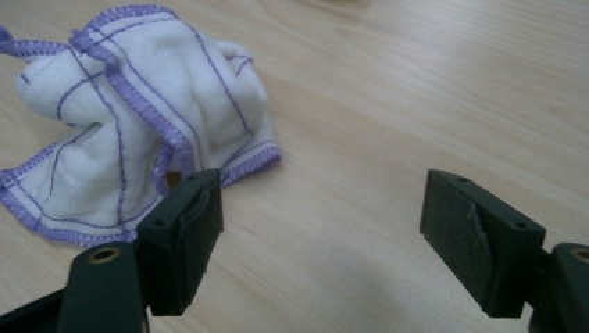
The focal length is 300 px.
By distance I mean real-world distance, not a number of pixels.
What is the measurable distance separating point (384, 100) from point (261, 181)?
3.59 inches

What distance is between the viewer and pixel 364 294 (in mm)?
129

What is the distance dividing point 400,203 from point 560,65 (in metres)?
0.156

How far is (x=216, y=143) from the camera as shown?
0.487ft

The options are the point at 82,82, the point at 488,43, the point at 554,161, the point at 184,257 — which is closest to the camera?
the point at 184,257

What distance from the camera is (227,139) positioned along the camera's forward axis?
5.95 inches

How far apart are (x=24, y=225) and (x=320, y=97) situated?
0.173 meters

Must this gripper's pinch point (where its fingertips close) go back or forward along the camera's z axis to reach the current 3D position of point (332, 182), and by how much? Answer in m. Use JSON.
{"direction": "forward", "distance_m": 0.046}

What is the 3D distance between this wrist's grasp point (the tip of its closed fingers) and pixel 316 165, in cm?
5.2

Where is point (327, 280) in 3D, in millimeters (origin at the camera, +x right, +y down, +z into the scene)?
(15, 51, 133)

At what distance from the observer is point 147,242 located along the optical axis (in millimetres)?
64

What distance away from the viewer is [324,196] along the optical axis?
0.505 feet

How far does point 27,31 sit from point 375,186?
0.944 feet

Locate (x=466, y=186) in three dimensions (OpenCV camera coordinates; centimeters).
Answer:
(4.7, 0.6, 8.3)

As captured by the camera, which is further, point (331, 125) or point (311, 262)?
point (331, 125)

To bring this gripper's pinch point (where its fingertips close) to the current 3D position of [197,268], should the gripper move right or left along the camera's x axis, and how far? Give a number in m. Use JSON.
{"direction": "left", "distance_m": 0.033}

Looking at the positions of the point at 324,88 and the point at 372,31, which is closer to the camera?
the point at 324,88

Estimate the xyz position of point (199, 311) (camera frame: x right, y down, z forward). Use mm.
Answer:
(-40, 62, 128)

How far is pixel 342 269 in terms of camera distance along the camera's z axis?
0.443ft

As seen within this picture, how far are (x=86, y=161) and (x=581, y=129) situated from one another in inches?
10.19

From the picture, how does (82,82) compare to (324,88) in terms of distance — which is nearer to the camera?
(82,82)

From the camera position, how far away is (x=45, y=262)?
141mm

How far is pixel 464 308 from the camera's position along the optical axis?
12.5 cm

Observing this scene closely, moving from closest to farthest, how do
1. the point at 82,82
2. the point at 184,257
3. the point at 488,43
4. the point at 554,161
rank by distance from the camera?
1. the point at 184,257
2. the point at 82,82
3. the point at 554,161
4. the point at 488,43

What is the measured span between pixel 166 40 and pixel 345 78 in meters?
0.112

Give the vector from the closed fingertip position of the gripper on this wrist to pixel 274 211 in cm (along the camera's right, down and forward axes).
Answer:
(-1.9, 1.6, 3.8)

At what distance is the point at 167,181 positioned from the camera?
0.157 metres
